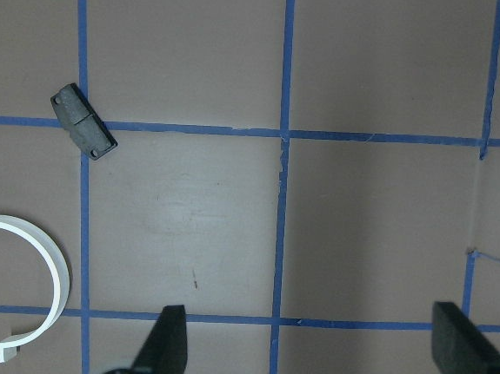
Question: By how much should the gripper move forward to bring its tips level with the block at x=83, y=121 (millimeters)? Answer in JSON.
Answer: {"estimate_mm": 320}

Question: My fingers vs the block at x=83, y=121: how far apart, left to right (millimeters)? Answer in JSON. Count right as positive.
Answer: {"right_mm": -240}

